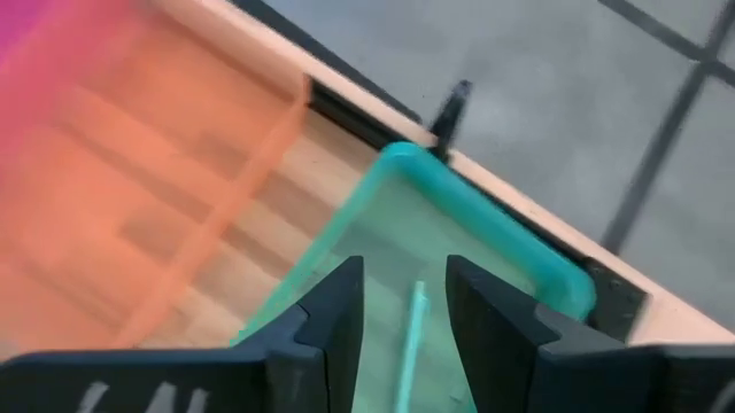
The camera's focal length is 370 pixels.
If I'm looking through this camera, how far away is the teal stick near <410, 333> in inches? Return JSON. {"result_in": 12.2}
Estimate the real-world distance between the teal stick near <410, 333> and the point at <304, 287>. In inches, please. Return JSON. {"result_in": 3.8}
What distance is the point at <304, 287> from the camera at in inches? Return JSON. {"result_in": 12.3}
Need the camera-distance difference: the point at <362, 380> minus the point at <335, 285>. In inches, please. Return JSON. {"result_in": 8.8}
